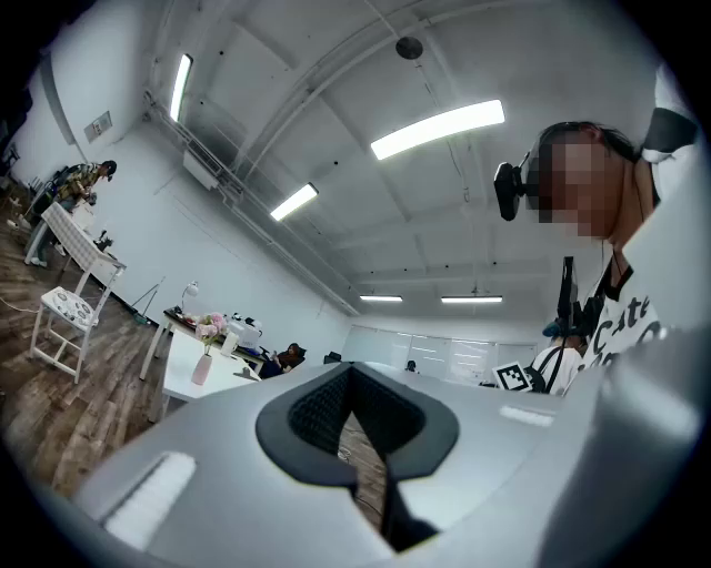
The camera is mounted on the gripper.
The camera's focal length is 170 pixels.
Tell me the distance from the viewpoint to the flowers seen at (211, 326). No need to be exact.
0.5m
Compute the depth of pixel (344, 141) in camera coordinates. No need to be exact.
2.1m
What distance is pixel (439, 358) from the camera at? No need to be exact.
3.8m
